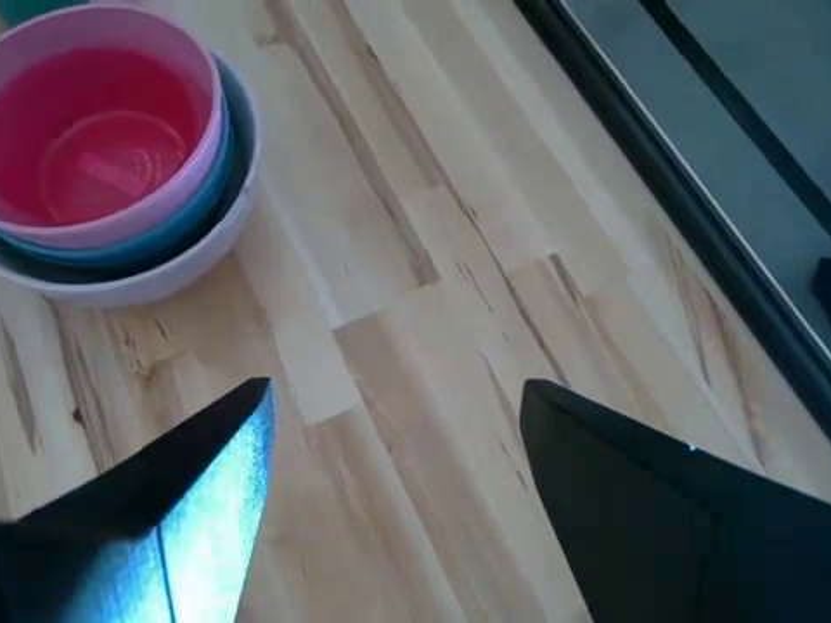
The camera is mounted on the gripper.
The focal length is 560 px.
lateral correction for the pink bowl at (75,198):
left
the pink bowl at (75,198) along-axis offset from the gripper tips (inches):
9.9
